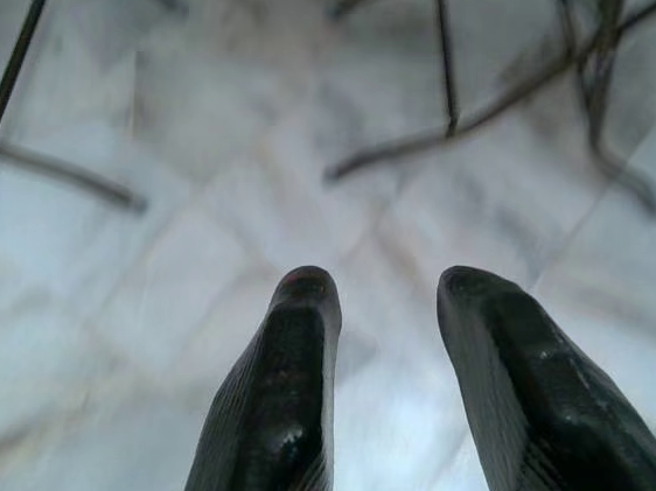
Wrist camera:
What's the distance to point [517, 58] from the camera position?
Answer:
99.7 centimetres
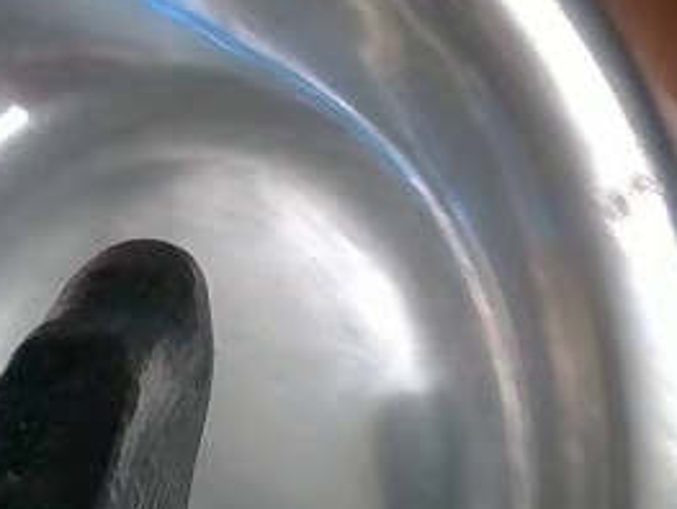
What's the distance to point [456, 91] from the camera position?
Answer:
10.3 centimetres
